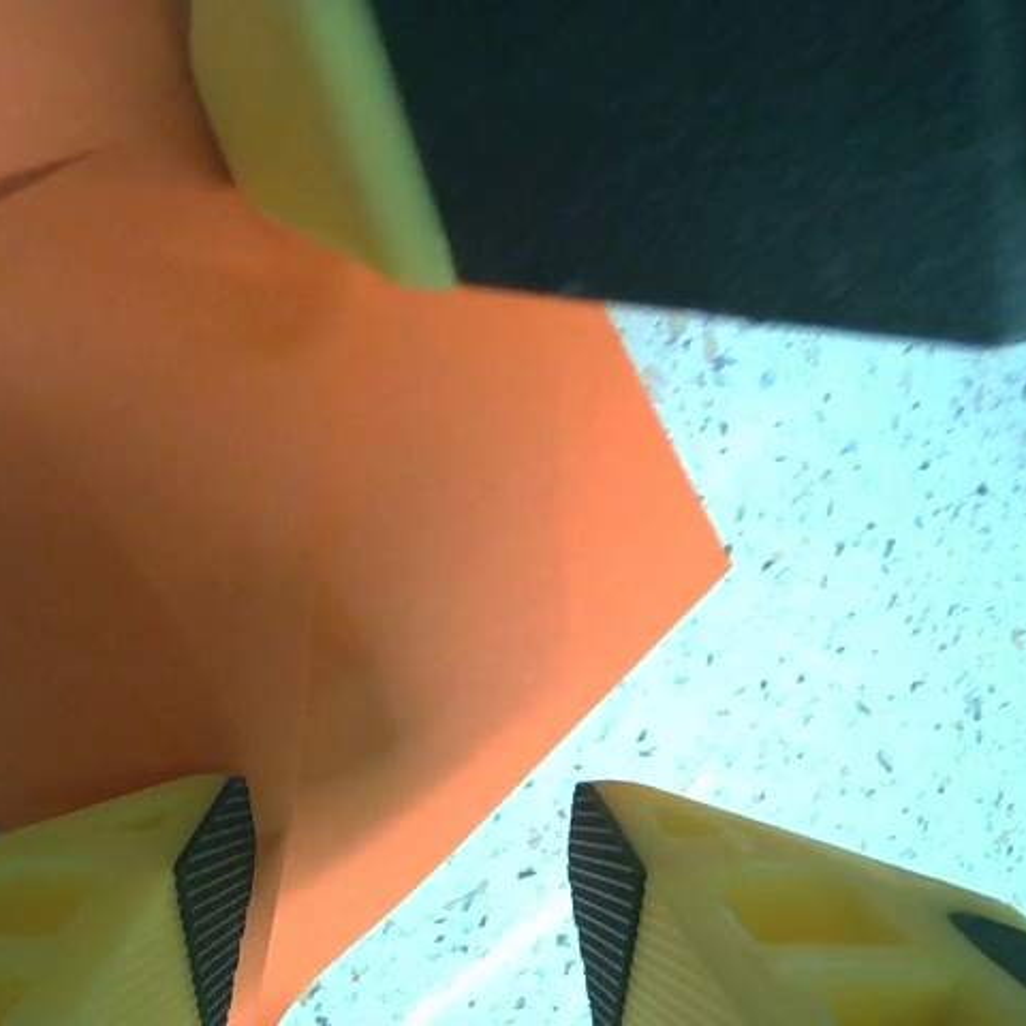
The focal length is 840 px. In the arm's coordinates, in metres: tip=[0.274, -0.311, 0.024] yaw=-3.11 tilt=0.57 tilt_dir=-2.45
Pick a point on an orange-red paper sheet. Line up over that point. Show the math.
Orange-red paper sheet: at (127, 496)
Where the gripper would land: (363, 769)
Error right in the picture ≈ -0.027 m
Error up in the picture ≈ 0.037 m
Picture right, in the arm's axes = (cos(yaw), sin(yaw)) = (cos(-3.11), sin(-3.11)) = (-1.000, -0.032)
Picture up, in the arm's axes = (-sin(yaw), cos(yaw)) = (0.032, -1.000)
Move = error right * picture right + error up * picture up = -0.027 * (-1.000, -0.032) + 0.037 * (0.032, -1.000) = (0.028, -0.036) m
Goal = tip + move = (0.274, -0.311) + (0.028, -0.036) = (0.302, -0.347) m
Distance to move = sqrt(0.028^2 + (-0.036)^2) = 0.046 m
Lined up to begin with (within 0.02 m)? 0.046 >= 0.02, so no
